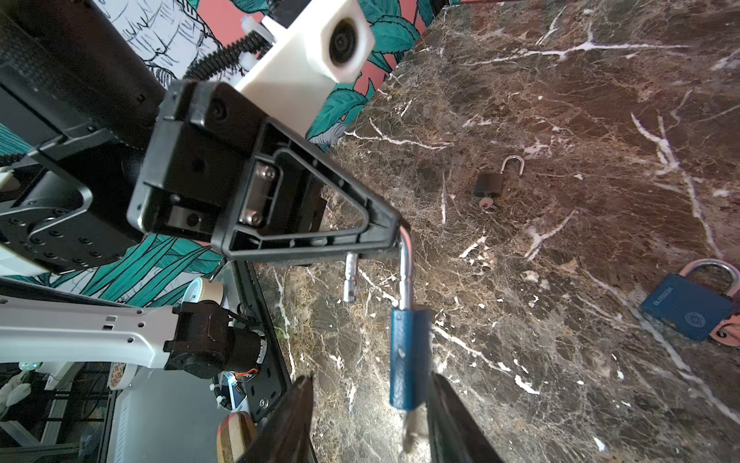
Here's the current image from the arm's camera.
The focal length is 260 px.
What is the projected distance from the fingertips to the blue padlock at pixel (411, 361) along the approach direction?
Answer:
0.8 centimetres
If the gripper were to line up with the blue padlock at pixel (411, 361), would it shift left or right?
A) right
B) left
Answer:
A
